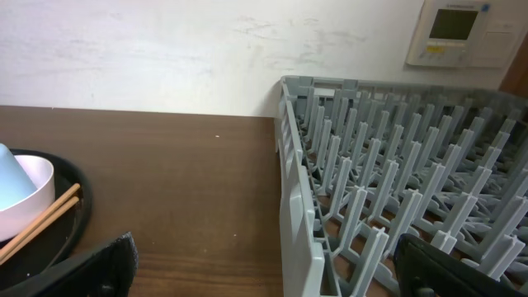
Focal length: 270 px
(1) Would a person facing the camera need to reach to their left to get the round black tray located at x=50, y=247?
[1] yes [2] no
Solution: 2
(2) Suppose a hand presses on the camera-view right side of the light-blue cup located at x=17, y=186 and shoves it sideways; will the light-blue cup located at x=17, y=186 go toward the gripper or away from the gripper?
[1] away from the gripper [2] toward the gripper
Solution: 1
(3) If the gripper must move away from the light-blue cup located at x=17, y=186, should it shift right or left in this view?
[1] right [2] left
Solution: 1
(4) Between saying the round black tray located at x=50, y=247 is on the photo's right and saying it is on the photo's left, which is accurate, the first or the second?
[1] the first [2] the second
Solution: 2
